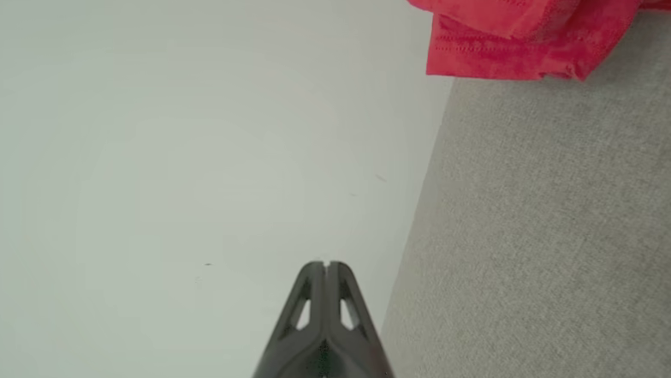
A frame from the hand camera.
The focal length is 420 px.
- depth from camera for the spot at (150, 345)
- ~72 cm
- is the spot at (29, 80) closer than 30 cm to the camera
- No
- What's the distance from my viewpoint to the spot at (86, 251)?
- ~66 cm
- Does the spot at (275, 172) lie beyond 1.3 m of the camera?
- No
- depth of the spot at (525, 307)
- ~22 cm
